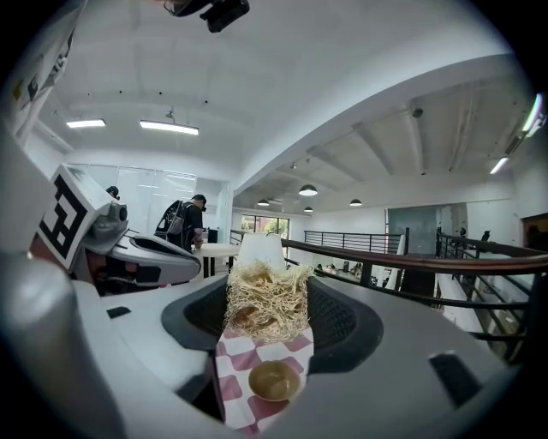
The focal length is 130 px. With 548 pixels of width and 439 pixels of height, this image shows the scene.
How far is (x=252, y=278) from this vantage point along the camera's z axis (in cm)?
7.6

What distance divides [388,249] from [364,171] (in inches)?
128.38

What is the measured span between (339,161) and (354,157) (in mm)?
504

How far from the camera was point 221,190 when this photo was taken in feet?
12.437

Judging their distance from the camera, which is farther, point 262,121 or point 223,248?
point 262,121

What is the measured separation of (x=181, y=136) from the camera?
256.0cm

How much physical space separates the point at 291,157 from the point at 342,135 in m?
2.183

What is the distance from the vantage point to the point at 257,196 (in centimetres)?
611.7

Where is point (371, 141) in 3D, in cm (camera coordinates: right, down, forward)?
(269.2, -197.3, 270.2)

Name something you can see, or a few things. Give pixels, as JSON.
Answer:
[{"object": "scrubber", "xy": [265, 305]}, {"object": "bowl", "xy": [274, 380]}]

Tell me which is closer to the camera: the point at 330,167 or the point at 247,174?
the point at 247,174

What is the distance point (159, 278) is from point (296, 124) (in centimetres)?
183.7

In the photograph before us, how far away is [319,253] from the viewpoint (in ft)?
3.529

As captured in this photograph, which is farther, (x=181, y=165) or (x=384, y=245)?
(x=384, y=245)

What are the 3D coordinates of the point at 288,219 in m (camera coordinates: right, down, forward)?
(0.904, 0.263, 6.937)

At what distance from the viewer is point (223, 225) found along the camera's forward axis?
353.1 cm

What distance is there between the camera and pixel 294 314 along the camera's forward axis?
0.254 ft

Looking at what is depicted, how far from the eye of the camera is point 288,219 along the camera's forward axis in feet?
22.748
